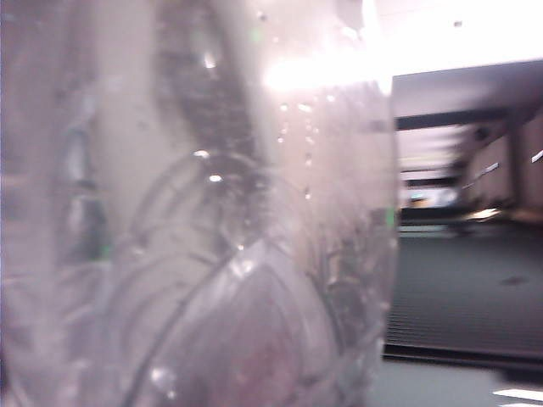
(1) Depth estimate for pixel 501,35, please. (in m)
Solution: Roughly 4.18 meters
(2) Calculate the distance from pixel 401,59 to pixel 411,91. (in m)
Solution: Roughly 0.67 meters
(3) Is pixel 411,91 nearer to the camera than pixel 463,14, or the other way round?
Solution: Pixel 463,14
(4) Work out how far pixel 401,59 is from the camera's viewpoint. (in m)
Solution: Roughly 4.47 meters
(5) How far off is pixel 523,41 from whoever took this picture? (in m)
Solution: Roughly 4.11 meters
